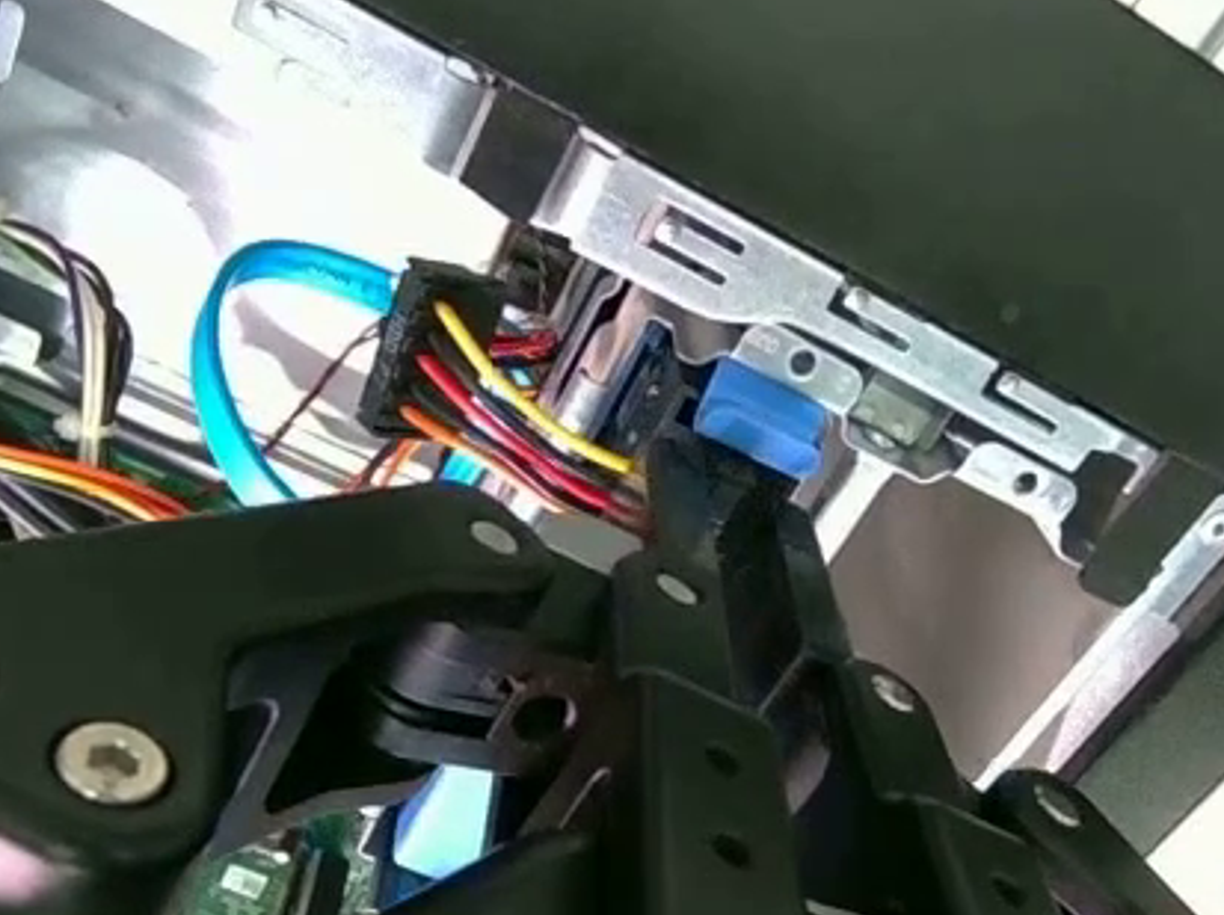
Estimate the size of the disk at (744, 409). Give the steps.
Actual size ≈ 1.7 cm
Opposite edges: (702, 388), (821, 448)
Size in pixels = sqrt((821 - 702)^2 + (448 - 388)^2) = 133 px
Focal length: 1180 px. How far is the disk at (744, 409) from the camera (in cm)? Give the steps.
Depth = focal length * actual size / size in pixels = 1180 * 1.7 / 133 = 15.1 cm
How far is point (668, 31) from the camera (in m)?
0.116
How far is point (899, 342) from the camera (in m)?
0.137
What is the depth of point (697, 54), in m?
0.117
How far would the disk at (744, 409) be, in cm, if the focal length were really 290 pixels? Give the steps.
Depth = focal length * actual size / size in pixels = 290 * 1.7 / 133 = 3.7 cm
